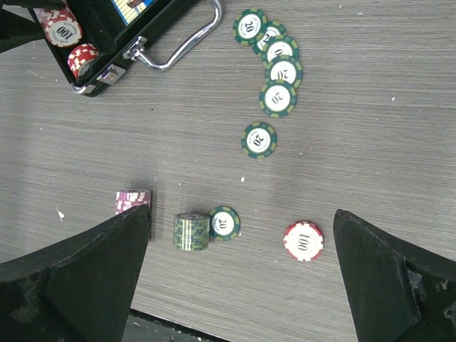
**Check whether the width of the red-and-white chip located at (302,235) is under 2 inches. Format: JSON**
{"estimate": true}

**how wide the green chip located at (278,93) is (inches)? Format: JSON**
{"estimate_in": 1.6}

